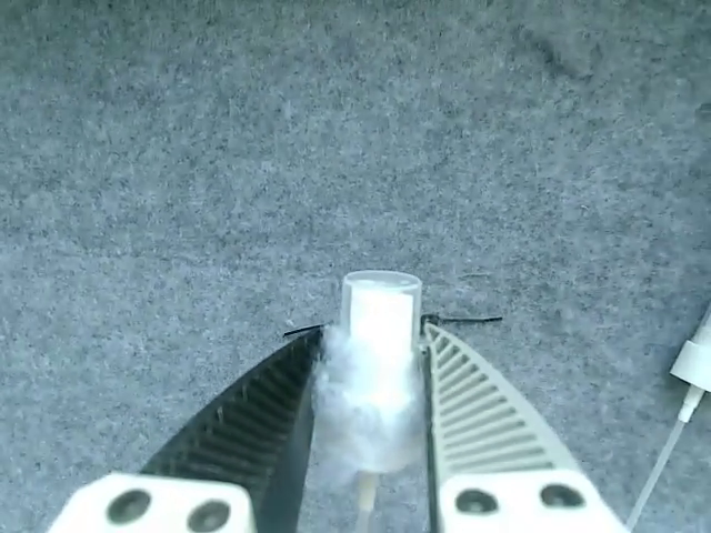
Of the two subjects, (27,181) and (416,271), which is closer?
(416,271)

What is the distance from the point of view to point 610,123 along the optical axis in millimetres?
224

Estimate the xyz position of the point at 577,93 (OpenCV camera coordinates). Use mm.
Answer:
(99, -77, 225)

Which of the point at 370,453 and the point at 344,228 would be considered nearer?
the point at 370,453

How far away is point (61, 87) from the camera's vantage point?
27.5 cm

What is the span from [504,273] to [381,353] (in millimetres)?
134

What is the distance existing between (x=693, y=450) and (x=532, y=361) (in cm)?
8.2

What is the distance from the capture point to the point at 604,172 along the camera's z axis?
22.6 centimetres

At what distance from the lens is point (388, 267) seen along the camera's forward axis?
0.819ft

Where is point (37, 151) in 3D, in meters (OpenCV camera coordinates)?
(-0.178, -0.064, 0.282)

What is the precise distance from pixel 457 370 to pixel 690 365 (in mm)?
155

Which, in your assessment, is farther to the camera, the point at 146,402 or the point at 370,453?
the point at 146,402

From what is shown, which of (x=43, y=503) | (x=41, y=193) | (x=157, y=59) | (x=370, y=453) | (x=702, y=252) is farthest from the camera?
(x=43, y=503)

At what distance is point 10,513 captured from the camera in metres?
0.311

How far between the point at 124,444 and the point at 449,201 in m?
0.227

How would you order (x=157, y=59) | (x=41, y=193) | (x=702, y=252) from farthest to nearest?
1. (x=41, y=193)
2. (x=157, y=59)
3. (x=702, y=252)

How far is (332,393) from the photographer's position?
12.2 centimetres

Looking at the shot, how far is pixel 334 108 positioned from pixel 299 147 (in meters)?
0.026

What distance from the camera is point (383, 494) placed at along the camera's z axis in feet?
0.859

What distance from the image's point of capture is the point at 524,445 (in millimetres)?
87

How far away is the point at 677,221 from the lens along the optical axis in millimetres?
223

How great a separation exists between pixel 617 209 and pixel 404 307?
15.1 cm

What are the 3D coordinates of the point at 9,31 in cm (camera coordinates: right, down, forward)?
(-19.3, -13.1, 27.8)
